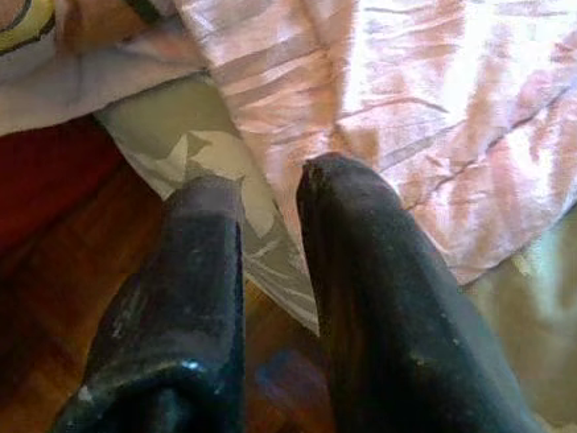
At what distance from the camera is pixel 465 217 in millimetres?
251

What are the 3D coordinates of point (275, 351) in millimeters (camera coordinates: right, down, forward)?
(-19, 180, 692)

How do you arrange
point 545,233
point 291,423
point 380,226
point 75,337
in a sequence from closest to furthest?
point 380,226, point 545,233, point 291,423, point 75,337

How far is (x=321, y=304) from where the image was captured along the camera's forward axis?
3.58 inches

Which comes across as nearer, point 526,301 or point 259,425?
point 526,301

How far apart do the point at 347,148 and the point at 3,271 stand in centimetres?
73.7

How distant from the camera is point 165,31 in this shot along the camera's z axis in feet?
0.87

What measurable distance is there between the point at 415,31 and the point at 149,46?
13.5cm

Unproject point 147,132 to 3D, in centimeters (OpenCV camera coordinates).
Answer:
(-8.9, -5.2, 32.4)

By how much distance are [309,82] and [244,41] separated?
0.04m

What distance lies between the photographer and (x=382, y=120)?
25.2 centimetres

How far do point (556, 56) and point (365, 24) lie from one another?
0.09m

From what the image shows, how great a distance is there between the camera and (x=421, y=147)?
9.93 inches

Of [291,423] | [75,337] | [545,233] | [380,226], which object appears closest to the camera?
[380,226]

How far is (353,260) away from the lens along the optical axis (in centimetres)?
6.9

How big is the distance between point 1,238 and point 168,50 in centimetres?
61.6

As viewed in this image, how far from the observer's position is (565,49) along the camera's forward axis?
251 mm

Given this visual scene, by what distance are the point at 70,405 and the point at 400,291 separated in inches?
1.67

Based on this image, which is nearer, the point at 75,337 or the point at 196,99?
the point at 196,99

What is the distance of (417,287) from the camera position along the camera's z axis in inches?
2.46

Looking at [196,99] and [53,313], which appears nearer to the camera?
[196,99]

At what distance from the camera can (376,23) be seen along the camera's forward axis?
24.6 cm

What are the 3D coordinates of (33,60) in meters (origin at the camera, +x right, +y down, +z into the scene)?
(-0.134, -0.082, 0.270)
